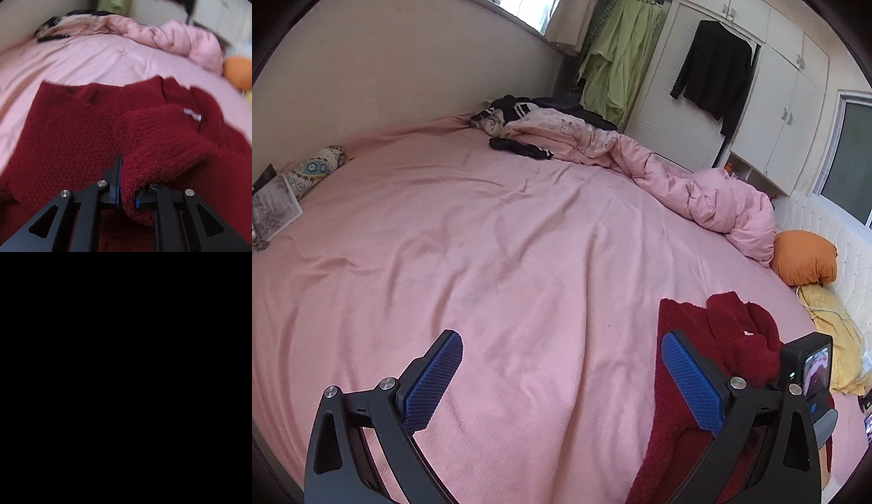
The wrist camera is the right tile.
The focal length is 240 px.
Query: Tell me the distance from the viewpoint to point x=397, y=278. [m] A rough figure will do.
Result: 0.23 m
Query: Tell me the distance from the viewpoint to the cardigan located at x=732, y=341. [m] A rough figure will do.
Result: 0.30 m
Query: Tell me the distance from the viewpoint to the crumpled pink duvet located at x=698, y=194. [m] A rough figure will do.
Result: 0.75 m
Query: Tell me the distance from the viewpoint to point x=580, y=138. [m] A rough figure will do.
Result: 0.87 m
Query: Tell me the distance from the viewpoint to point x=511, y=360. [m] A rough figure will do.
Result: 0.21 m
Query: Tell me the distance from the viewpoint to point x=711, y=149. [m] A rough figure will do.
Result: 1.27 m
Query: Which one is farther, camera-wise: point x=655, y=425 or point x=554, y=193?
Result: Point x=554, y=193
